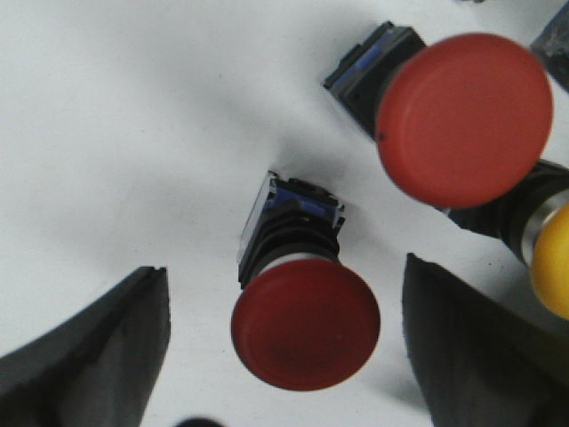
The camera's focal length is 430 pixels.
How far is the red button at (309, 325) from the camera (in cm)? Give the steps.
Actual size: about 3.7 cm
Edges: (231, 325), (379, 325)
Size in pixels = 379 - 231 = 148 px
Depth = focal length * actual size / size in pixels = 430 * 3.7 / 148 = 10.8 cm
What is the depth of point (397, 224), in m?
0.185
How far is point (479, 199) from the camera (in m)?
0.101
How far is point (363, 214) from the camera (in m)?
0.183
